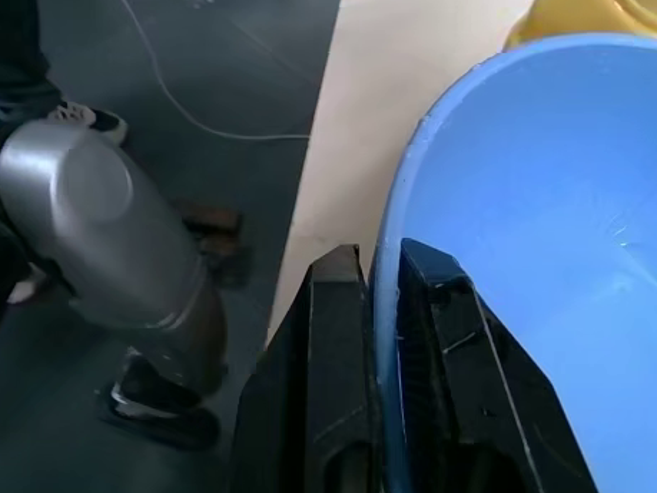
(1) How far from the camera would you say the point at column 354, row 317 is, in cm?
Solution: Somewhere near 7.3 centimetres.
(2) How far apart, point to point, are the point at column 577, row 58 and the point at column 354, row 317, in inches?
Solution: I'd say 3.0 inches.
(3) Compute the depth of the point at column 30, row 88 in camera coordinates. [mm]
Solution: Somewhere near 911 millimetres.
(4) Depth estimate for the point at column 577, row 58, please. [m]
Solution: 0.111 metres from the camera.
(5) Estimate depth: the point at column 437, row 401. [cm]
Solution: The depth is 6.6 centimetres.
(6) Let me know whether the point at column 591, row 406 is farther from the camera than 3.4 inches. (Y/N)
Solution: Y.
